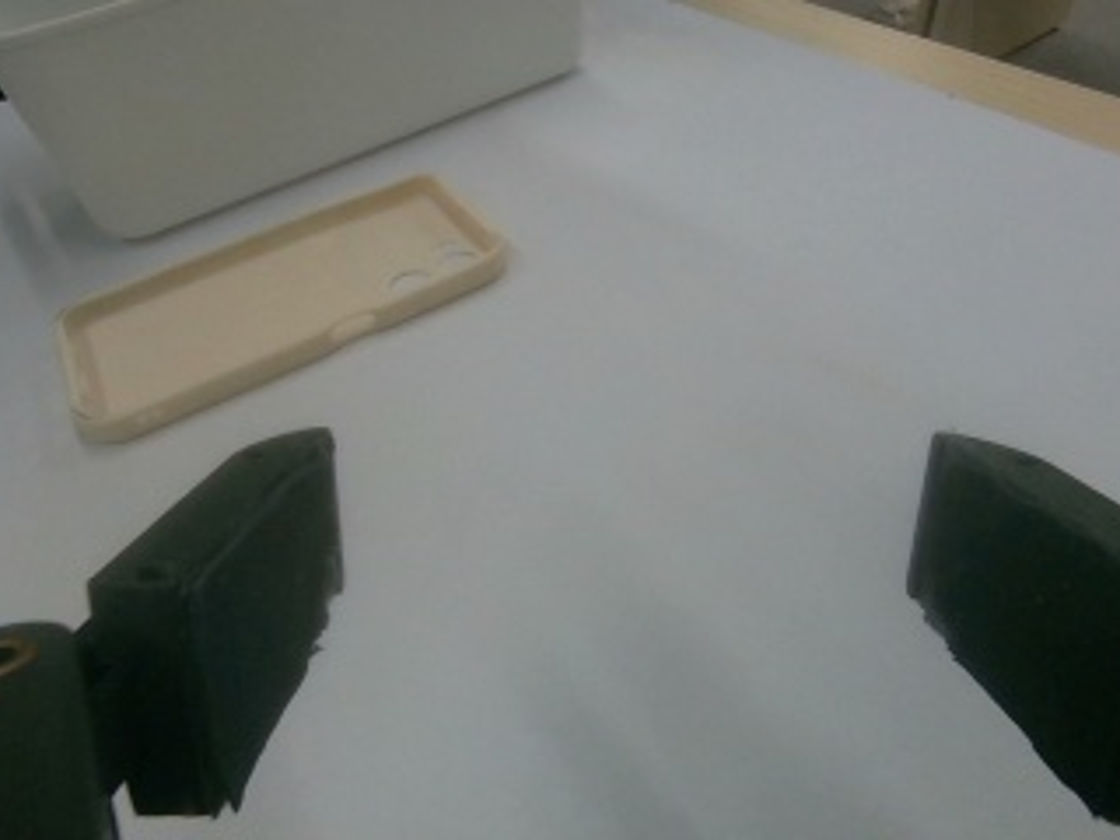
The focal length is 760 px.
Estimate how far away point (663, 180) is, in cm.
33.7
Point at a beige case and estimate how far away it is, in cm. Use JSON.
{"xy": [187, 337], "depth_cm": 28.8}
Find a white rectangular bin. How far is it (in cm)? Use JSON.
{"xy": [187, 99], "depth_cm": 31.0}
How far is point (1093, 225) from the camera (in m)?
0.291
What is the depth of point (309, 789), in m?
0.176
